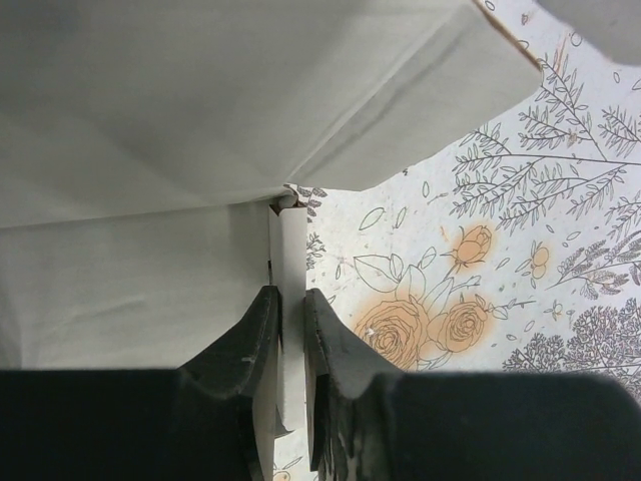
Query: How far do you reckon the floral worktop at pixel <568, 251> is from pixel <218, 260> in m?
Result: 0.177
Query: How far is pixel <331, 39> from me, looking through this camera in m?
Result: 0.142
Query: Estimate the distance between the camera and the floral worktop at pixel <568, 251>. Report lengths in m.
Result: 0.225
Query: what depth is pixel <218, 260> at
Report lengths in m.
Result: 0.149
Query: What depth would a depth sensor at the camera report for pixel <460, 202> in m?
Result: 0.187
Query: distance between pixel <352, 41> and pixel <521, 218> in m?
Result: 0.115
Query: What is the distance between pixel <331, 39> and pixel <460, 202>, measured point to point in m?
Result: 0.087
